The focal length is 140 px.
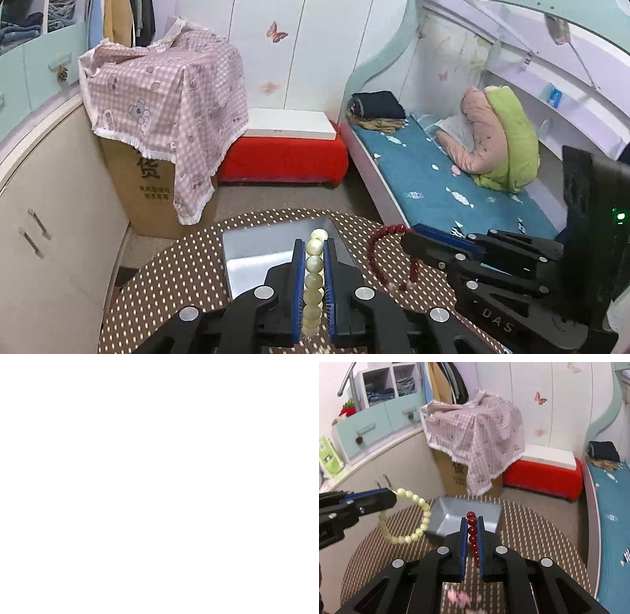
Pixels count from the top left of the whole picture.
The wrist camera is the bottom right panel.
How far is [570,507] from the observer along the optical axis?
1.164 metres

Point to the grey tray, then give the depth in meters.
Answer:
(487,512), 0.301 meters

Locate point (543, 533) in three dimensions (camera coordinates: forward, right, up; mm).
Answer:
(280, 152, -100)

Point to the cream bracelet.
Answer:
(421, 519)

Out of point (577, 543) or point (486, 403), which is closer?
point (577, 543)

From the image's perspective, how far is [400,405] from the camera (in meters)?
0.821

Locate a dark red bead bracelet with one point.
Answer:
(473, 533)

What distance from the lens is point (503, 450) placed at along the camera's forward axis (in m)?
1.089

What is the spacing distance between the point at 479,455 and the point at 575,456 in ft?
3.696

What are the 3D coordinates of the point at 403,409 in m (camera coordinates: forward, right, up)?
(0.854, -0.523, 0.580)

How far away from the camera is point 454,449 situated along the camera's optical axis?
2.976ft

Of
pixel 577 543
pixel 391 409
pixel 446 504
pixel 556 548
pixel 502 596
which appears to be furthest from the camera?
pixel 577 543

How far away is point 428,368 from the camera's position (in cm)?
82.4

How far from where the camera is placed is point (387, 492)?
0.399ft

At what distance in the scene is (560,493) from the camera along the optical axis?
119.9 centimetres

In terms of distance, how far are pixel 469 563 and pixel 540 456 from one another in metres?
1.193

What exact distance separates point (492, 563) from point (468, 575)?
205 millimetres

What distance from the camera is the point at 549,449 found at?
1284 mm

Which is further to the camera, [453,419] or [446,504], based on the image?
[453,419]

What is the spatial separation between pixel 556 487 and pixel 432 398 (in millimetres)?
1332
